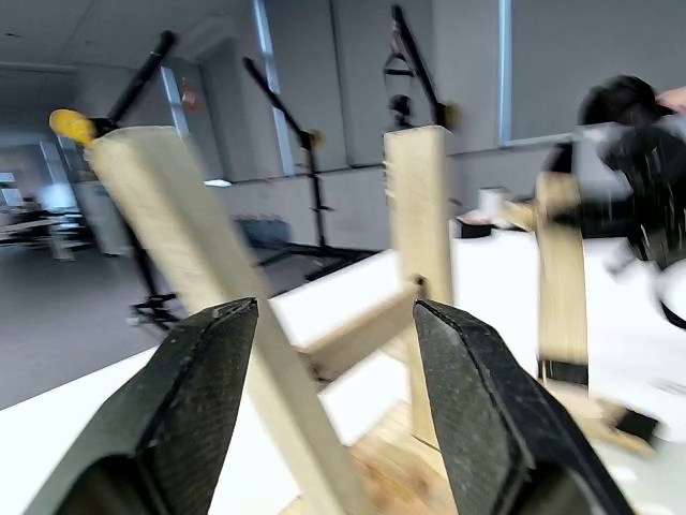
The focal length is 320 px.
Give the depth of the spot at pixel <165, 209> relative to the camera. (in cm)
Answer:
I'd estimate 9.7 centimeters.
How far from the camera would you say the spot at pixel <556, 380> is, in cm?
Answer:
The camera is 23.2 centimeters from the spot at pixel <556, 380>.
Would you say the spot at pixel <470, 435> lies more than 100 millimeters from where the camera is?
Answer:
No
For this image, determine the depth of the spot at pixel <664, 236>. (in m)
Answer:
Around 0.214 meters.
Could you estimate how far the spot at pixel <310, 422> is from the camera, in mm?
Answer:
It's roughly 144 millimeters from the lens.
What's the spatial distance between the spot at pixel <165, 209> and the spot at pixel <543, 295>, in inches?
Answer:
Around 9.6 inches.
